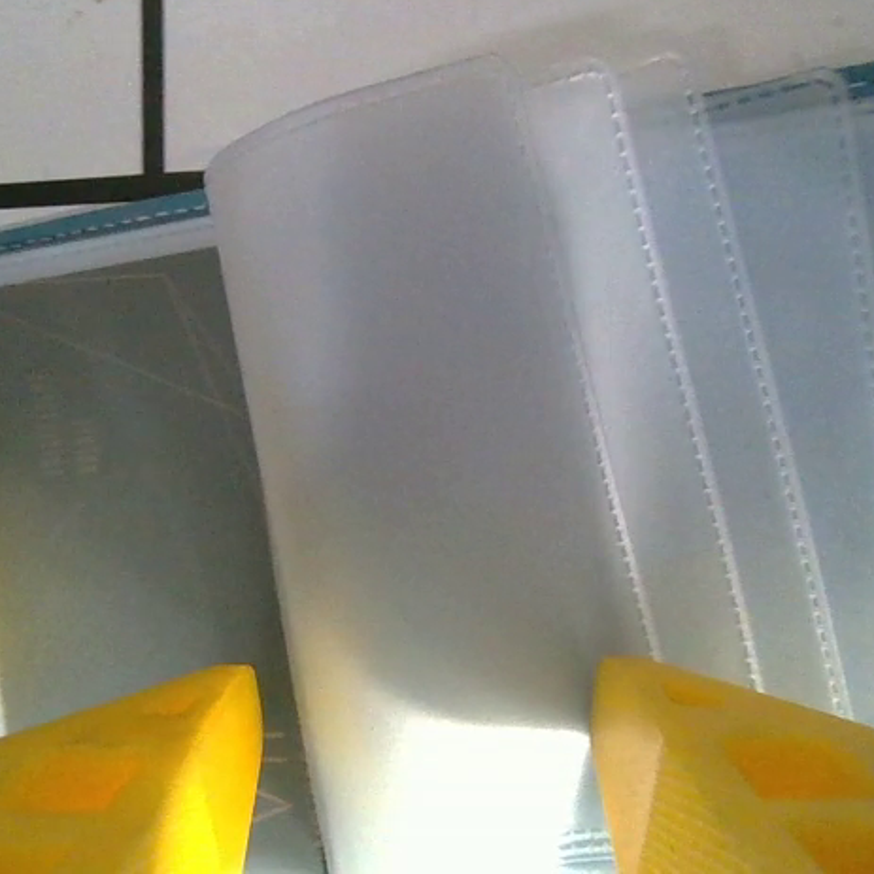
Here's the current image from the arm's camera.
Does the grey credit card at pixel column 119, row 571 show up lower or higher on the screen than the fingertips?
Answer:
Higher.
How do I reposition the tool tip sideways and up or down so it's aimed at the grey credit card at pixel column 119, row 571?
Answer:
Left: 4.6 centimetres and up: 0.2 centimetres.
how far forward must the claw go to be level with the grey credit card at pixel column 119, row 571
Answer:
2.5 centimetres.
